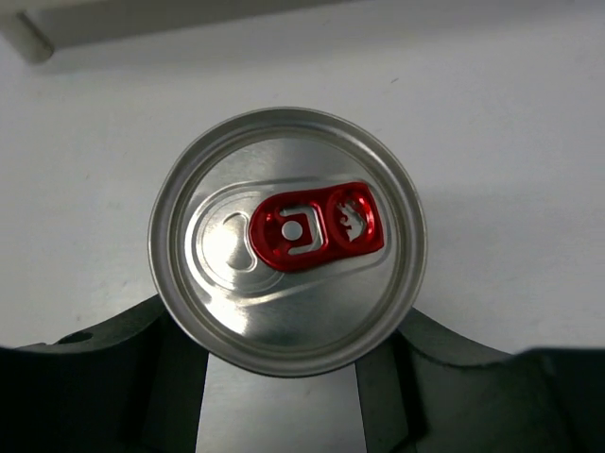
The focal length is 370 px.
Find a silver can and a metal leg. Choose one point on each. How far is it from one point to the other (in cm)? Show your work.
Silver can: pixel (288, 235), depth ~ 7.2 cm
Metal leg: pixel (17, 28), depth ~ 26.4 cm
Offset in the image plane ~ 24.9 cm
Depth offset = 26.4 - 7.2 = 19.2 cm
Total distance = sqrt(offset in the image plane**2 + depth offset**2) = sqrt(24.9**2 + 19.2**2) = 31.4 cm
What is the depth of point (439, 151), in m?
0.266
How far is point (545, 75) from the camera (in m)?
0.289
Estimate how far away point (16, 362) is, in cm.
4.3
